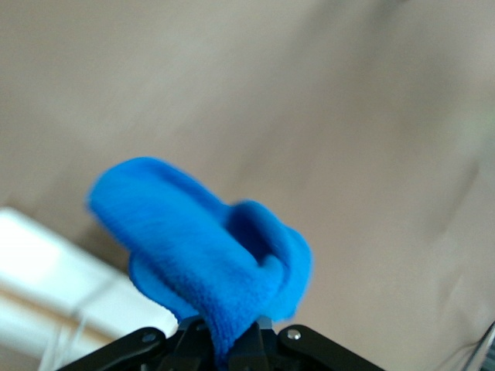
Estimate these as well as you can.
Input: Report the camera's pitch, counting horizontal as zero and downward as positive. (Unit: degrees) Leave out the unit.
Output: 66
